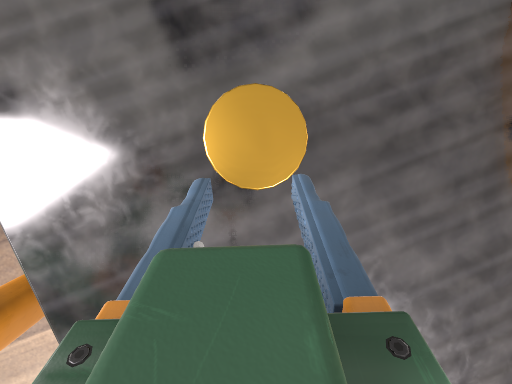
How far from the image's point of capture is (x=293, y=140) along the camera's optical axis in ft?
0.646

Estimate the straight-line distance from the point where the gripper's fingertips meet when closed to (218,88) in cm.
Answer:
16.7

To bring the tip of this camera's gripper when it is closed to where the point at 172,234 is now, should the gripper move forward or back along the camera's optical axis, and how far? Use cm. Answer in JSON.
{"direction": "back", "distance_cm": 6.0}

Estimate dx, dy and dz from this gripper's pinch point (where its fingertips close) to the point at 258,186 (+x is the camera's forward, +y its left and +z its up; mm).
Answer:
(29, -5, 1)

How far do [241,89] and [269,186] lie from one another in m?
0.076

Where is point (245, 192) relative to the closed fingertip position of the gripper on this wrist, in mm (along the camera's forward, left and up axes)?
(129, 10, -4)

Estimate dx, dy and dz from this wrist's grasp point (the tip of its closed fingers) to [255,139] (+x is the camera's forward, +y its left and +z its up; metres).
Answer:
(0.026, -0.002, 0.037)

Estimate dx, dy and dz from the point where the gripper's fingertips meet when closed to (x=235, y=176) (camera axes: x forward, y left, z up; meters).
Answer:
(0.027, 0.013, 0.009)

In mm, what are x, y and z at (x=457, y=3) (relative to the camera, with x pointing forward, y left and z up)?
(300, -239, 224)

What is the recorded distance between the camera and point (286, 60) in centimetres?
28.8

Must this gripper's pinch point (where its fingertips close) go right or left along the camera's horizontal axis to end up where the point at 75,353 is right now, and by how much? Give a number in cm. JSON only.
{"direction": "left", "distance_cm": 3.6}

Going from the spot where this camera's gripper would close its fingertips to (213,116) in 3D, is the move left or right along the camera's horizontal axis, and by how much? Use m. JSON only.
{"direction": "left", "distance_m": 0.029}

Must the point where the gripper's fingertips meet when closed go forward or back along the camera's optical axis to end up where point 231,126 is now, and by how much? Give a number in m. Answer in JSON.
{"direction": "forward", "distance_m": 0.023}

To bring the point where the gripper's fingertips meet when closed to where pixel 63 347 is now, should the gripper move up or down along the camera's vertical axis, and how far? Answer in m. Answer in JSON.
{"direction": "down", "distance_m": 0.037}

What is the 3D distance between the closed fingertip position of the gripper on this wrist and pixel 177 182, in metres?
0.149

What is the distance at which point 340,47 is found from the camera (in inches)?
11.51

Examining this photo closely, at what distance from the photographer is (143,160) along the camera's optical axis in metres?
0.284

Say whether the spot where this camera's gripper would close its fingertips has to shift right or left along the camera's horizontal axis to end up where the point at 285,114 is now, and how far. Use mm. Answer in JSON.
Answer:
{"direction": "right", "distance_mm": 25}

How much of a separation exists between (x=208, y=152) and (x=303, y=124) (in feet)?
0.251

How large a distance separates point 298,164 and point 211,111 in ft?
0.255
